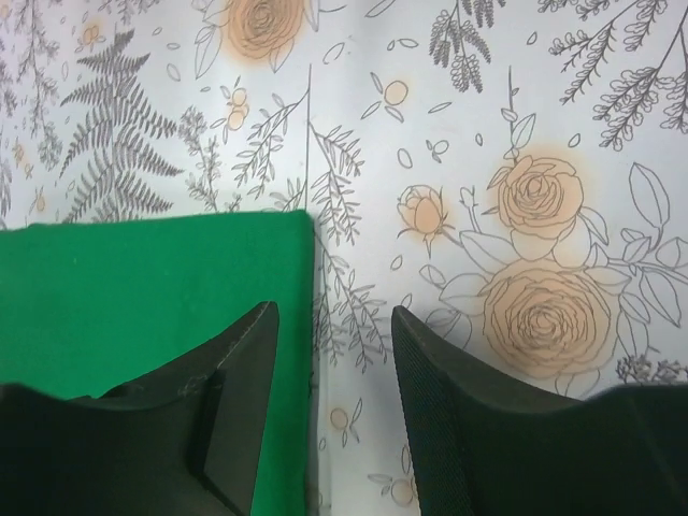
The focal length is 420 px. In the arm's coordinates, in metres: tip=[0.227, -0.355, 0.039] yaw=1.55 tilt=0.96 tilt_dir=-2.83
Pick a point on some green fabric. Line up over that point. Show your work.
Green fabric: pixel (103, 301)
Where the gripper would land: (356, 307)
Gap right in the image ≈ -0.119 m
Gap up in the image ≈ 0.000 m
Image right, in the arm's axes = (cos(yaw), sin(yaw)) = (cos(1.55), sin(1.55)) = (0.021, 1.000)
Image up, in the arm's axes = (-sin(yaw), cos(yaw)) = (-1.000, 0.021)
Move = gap right · image right + gap up · image up = -0.119 · (0.021, 1.000) + 0.000 · (-1.000, 0.021) = (-0.002, -0.119) m
New position = tip + move = (0.227, -0.355) + (-0.002, -0.119) = (0.225, -0.474) m
Distance to move = √((-0.002)² + (-0.119)²) = 0.119 m
Already lined up (within 0.02 m)? 0.119 ≥ 0.02, so no
